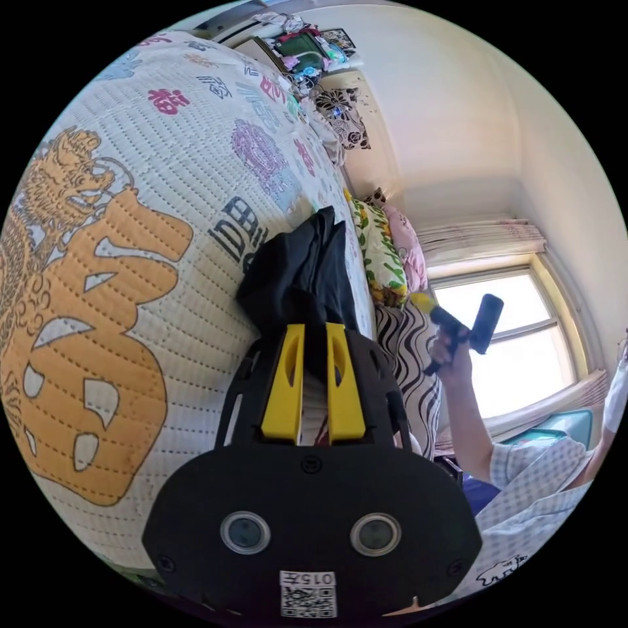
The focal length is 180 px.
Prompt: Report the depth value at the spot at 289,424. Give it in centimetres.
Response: about 6.3 centimetres

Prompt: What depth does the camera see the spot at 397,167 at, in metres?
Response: about 1.397 metres

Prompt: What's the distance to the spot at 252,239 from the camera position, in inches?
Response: about 5.9 inches

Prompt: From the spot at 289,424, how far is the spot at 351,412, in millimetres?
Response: about 25 millimetres

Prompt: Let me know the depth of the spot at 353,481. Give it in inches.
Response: about 1.6 inches

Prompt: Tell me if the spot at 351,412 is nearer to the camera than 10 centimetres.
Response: yes

